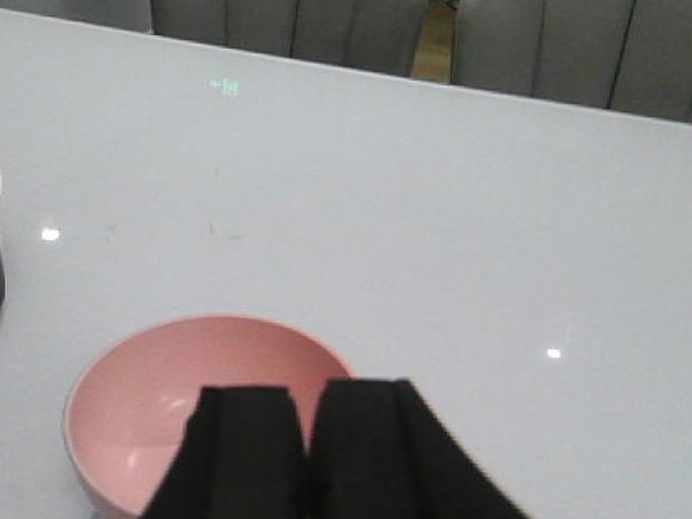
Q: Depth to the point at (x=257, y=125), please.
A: 77.6 cm.
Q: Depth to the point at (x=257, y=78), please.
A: 87.7 cm.
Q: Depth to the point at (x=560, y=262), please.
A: 60.9 cm.
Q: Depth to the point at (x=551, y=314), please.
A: 55.4 cm.
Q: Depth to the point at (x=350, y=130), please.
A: 78.0 cm.
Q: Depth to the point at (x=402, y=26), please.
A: 124.3 cm.
